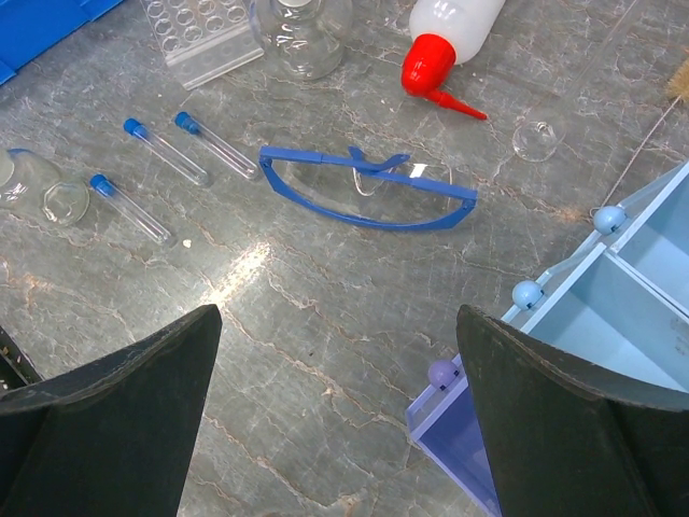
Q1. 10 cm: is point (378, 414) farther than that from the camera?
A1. yes

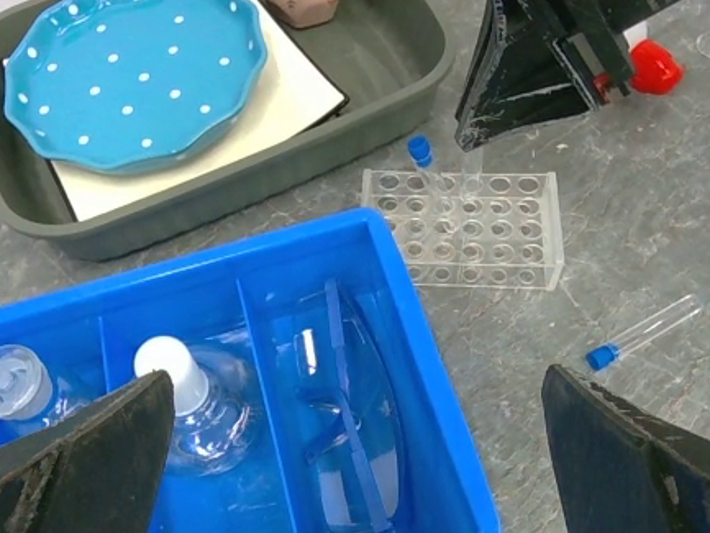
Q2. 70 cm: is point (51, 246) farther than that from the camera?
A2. no

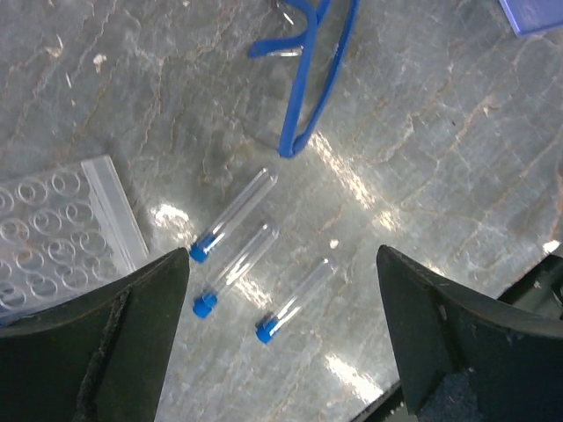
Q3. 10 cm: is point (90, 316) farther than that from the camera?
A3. no

